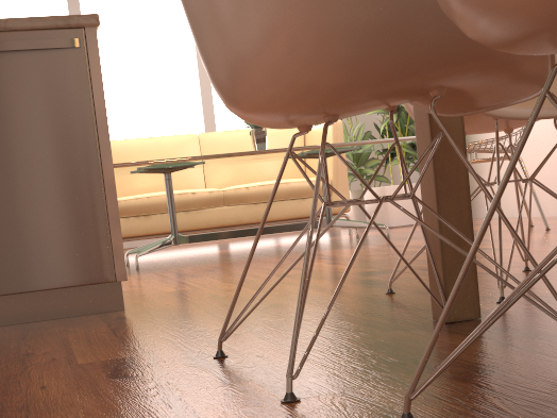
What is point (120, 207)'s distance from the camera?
20.1ft

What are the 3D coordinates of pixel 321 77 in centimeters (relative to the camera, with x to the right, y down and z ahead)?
(6, -19, 140)

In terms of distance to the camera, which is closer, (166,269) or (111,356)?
(111,356)

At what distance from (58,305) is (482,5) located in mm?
2182

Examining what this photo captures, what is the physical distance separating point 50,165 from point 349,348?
143cm

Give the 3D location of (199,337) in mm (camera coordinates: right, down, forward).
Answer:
(-178, 289, 2092)

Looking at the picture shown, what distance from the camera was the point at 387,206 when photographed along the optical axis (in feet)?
22.6

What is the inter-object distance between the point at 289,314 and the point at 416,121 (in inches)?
25.2

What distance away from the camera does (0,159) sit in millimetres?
2797

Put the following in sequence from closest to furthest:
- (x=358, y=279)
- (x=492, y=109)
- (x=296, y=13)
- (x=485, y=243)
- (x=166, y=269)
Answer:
(x=296, y=13), (x=492, y=109), (x=358, y=279), (x=485, y=243), (x=166, y=269)

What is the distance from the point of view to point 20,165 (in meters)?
2.81

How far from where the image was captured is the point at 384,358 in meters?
1.58

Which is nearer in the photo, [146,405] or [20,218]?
[146,405]

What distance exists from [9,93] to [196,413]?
5.77 ft

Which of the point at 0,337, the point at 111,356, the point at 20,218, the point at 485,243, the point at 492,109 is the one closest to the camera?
the point at 492,109

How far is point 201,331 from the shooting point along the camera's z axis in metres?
2.20

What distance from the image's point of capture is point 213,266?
15.2ft

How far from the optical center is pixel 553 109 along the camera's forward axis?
2234 mm

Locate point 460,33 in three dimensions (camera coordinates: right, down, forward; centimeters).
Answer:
(27, -26, 141)

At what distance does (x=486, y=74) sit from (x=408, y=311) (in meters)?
0.79

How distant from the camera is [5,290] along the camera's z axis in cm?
279

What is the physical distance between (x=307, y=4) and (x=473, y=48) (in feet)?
0.87

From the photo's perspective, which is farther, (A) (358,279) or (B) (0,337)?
(A) (358,279)
